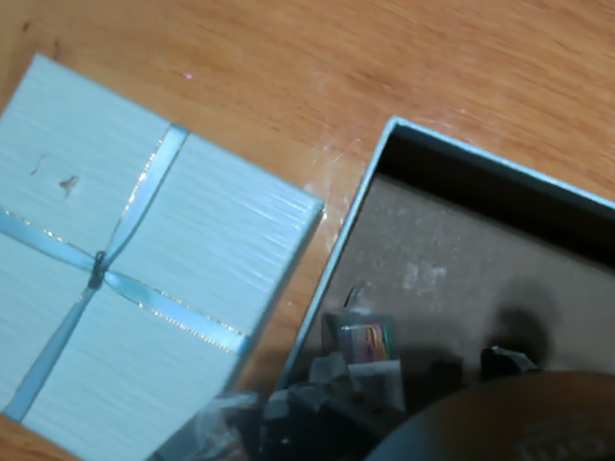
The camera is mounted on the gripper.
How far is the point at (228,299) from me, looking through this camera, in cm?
about 25.6 cm

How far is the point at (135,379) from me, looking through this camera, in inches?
about 10.0 in

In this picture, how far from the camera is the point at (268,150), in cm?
about 29.6 cm

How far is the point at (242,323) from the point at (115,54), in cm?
about 15.9 cm

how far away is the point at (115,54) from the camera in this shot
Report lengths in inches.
about 12.0 in

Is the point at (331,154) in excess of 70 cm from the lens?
nope

